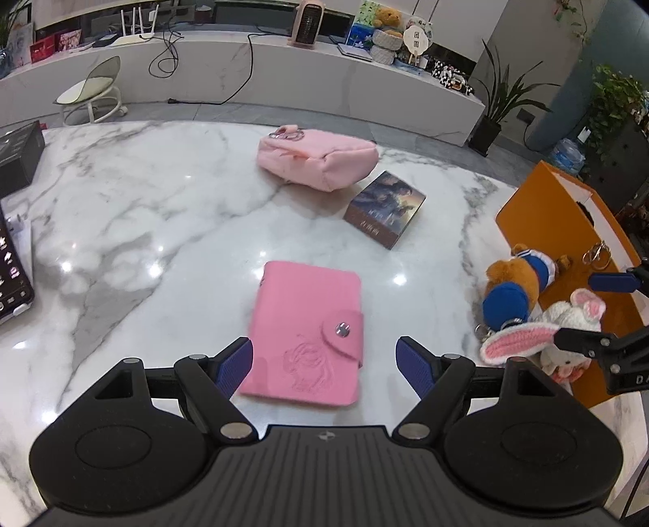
> If the picture were rotated 270 degrees clockwise, would the bunny appear above or below the pink snap wallet?
above
> If the bunny and the pink snap wallet were both pushed rightward across the camera's view, which of the bunny or the pink snap wallet would be in the lead?
the bunny
> Suppose the orange box at (568, 227) gets flicked horizontally so it leaves the picture as soon as possible. Does it go right or left?
right
> Would a gripper entering from the right border of the photo reach the orange box at (568, 227) sooner than one entering from the left border?
yes
> If the photo were a map with north at the top, would the pink snap wallet be north of the pink pouch?
no
